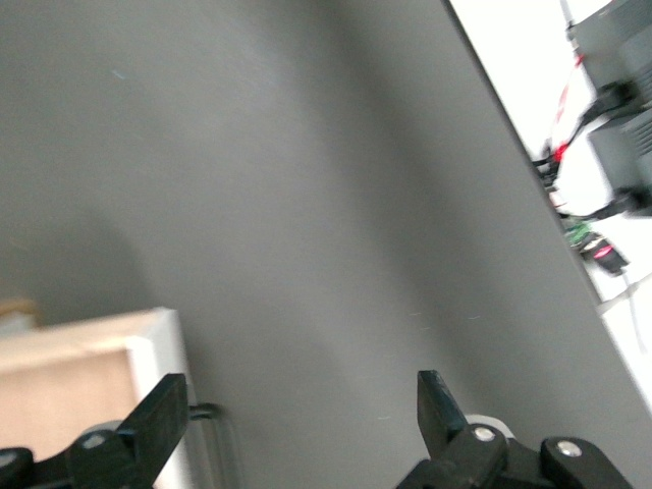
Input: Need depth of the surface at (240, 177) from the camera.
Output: Seen from the camera, the surface at (240, 177) lies at a depth of 434 mm.
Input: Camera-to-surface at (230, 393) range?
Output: The estimated depth of the surface at (230, 393) from the camera is 459 mm.
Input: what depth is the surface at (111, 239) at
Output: The estimated depth of the surface at (111, 239) from the camera is 424 mm.
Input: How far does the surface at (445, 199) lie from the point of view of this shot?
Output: The surface at (445, 199) is at a depth of 466 mm.
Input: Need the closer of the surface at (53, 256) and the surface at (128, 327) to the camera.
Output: Weighing the surface at (53, 256) against the surface at (128, 327) for camera distance, the nearer is the surface at (128, 327).
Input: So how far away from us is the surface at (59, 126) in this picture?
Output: The estimated depth of the surface at (59, 126) from the camera is 405 mm.
